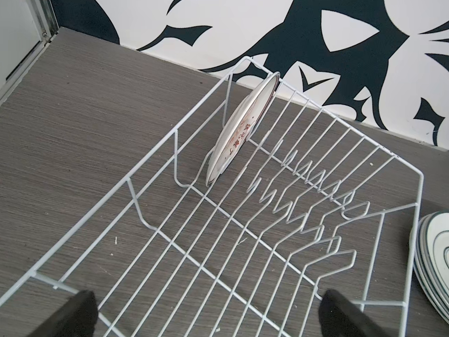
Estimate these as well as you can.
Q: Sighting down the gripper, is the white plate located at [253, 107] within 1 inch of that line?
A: nope
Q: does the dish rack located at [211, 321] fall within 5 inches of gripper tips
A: nope
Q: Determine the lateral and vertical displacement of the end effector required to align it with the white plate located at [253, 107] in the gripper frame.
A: 2.3 inches to the right, then 1.2 inches up
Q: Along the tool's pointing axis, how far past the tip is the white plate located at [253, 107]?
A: ~8.4 inches
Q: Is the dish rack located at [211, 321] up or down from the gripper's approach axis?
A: down
